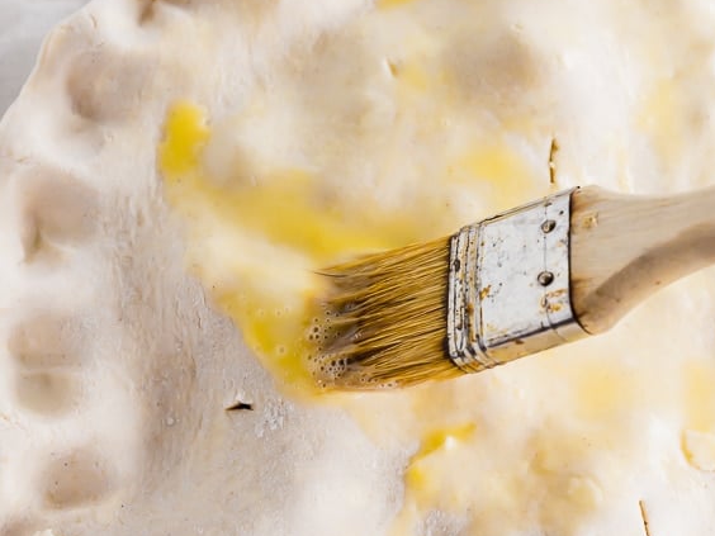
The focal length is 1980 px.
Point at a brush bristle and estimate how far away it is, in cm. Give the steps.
Pixel: (386, 321)
Opposite edges: (330, 387), (449, 241)
Apparent size = √((449 − 330)² + (387 − 241)²) = 188 px
Actual size ≈ 4.0 cm
Distance = focal length × actual size ÷ apparent size = 1980 × 4.0 ÷ 188 = 42.1 cm
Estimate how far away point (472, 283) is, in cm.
40.0
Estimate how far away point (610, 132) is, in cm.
45.6
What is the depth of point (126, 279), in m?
0.457
